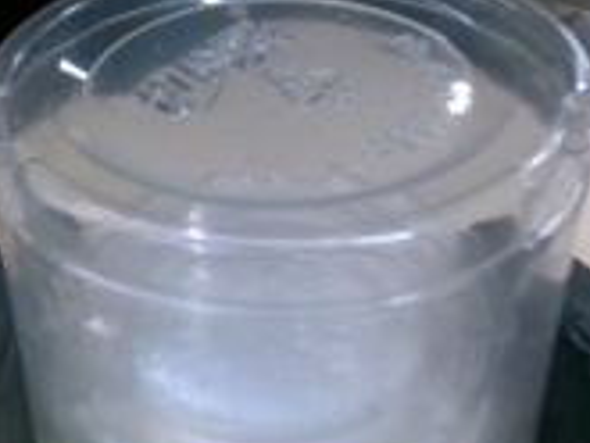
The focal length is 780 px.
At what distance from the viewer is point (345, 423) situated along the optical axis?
0.071m

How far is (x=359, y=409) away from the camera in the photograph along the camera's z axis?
0.071m

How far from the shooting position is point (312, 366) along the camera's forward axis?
68mm

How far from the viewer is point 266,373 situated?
6.8cm

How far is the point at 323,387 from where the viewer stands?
6.9cm

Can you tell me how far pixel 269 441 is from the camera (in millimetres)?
70

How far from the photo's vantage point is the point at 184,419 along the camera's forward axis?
69 mm

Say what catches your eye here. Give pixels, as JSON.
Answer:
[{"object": "top cup", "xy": [287, 223]}]

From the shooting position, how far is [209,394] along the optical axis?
0.068 meters
